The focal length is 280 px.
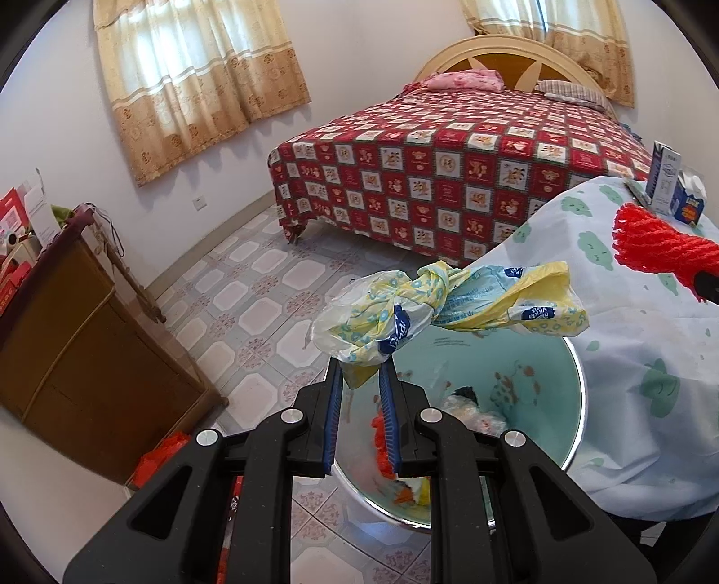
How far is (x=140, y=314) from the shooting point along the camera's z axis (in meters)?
0.664

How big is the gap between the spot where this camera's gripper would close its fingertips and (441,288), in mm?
53

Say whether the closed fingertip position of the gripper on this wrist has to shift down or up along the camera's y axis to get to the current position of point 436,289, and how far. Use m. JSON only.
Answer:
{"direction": "up", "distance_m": 0.037}

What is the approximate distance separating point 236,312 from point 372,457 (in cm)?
116.0

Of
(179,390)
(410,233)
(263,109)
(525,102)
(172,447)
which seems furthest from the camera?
(263,109)

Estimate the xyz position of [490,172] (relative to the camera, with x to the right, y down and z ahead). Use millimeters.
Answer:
(347, -330, 631)

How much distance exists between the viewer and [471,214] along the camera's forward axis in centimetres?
76.7

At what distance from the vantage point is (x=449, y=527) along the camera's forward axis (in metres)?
0.038

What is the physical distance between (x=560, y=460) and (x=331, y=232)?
4.954 feet

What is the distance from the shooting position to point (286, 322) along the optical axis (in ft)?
3.697

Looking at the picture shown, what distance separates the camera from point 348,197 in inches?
41.39

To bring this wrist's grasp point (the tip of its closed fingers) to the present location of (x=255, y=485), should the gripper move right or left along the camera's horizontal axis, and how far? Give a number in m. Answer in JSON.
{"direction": "left", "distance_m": 0.023}

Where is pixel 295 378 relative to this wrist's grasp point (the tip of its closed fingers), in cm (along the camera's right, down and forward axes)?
(-22.7, 25.3, 79.5)

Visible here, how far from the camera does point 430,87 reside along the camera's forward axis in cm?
170.5

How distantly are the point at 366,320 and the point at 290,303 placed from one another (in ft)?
3.699

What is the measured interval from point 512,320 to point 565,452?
0.411 feet

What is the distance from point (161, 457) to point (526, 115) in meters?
1.784

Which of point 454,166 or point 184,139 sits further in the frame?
point 184,139

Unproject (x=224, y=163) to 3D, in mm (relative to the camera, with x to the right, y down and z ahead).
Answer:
(-970, -945, 1648)

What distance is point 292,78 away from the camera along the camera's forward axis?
5.536 feet

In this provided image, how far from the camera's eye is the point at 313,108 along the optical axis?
6.644ft

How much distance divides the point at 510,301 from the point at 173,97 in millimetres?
1991

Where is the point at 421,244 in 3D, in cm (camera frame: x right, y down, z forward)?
(22.3, -18.6, 98.5)

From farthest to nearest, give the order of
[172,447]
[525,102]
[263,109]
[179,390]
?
[263,109] → [525,102] → [179,390] → [172,447]

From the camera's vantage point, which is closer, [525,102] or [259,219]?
[525,102]

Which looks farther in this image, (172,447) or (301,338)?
(301,338)

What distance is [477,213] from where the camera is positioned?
747mm
